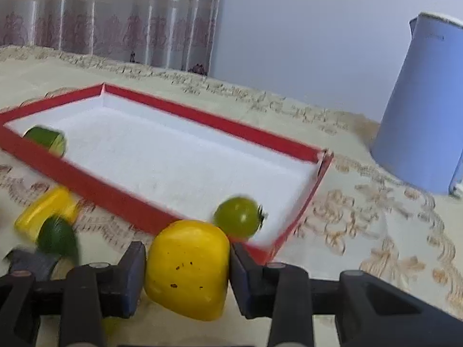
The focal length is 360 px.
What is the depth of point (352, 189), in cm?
37.7
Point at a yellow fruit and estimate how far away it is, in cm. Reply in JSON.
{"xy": [189, 269], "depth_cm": 13.0}
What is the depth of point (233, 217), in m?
0.26
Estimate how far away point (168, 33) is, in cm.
133.1
